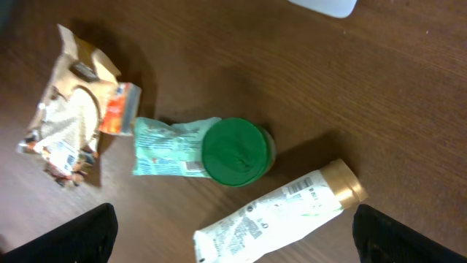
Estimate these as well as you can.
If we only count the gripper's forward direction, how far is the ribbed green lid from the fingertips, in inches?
4.9 inches.
